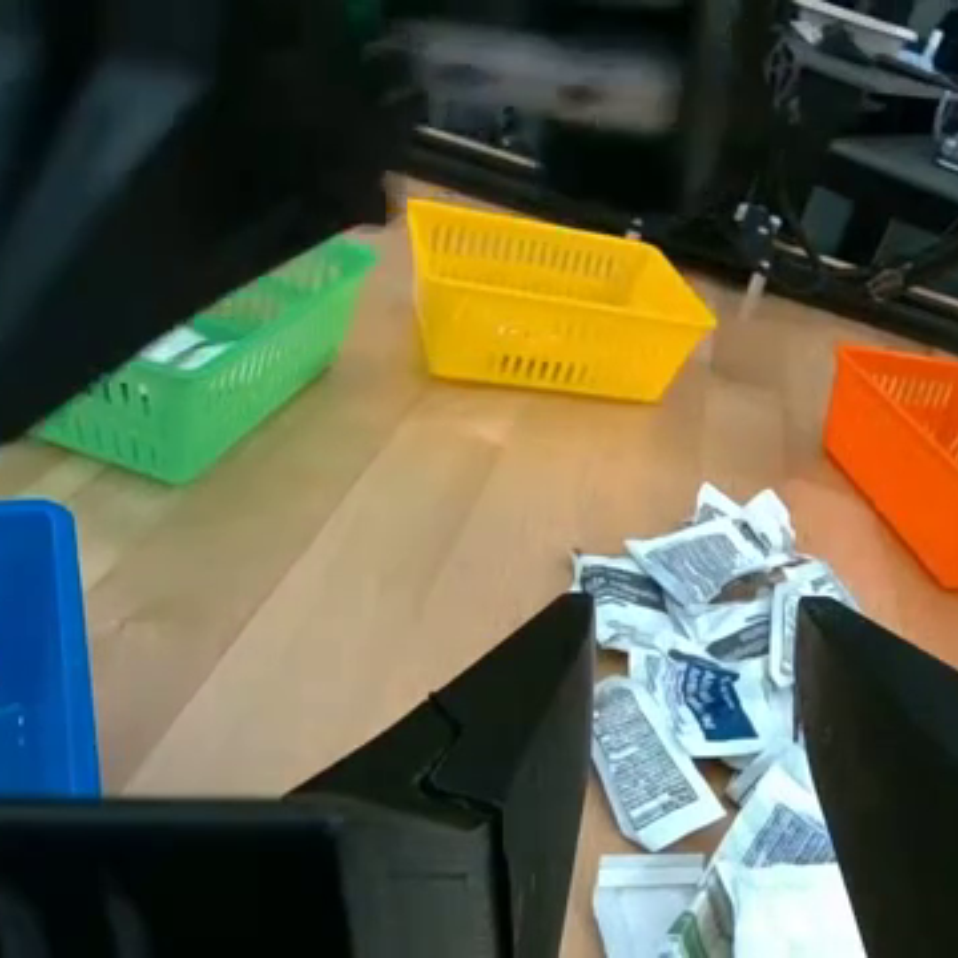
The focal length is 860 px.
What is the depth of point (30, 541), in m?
0.203
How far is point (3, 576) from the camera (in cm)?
20.3
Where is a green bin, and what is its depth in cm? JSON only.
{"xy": [200, 373], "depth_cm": 28.4}
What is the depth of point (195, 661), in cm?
24.8
